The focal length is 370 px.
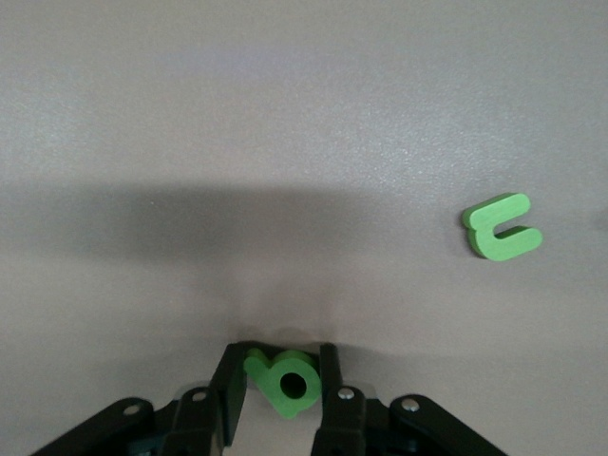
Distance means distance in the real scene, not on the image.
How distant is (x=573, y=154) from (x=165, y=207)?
0.539ft

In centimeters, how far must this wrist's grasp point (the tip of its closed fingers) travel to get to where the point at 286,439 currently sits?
3.2

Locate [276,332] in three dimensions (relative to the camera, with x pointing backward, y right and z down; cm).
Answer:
(-15.4, -1.2, 4.3)

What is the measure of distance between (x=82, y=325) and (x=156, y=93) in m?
0.102

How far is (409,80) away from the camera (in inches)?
5.60

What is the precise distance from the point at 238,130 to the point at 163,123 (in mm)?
30

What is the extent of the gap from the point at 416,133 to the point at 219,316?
0.359 ft

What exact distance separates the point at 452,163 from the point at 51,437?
20.9 cm

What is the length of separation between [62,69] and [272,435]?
174 millimetres

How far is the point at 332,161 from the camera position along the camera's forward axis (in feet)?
0.480

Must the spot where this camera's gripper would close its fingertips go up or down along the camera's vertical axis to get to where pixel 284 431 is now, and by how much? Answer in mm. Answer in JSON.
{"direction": "down", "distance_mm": 28}

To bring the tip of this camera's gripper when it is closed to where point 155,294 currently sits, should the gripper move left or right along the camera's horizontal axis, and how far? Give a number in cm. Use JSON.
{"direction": "left", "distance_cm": 5.2}

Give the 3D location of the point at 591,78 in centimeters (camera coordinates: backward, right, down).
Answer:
(-14.1, 11.0, -5.8)

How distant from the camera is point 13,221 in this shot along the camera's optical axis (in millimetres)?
151

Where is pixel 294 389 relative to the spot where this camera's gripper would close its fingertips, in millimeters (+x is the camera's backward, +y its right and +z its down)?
(13, 6, 6)

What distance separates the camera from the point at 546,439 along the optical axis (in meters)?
0.157

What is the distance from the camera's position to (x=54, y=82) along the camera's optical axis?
14.5 centimetres

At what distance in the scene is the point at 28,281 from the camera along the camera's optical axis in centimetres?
15.4

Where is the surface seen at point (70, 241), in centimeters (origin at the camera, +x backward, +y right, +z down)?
(-15.2, -9.8, 0.5)

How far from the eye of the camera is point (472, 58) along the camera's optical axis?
0.141 metres

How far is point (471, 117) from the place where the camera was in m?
0.143

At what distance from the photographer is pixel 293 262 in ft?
0.495
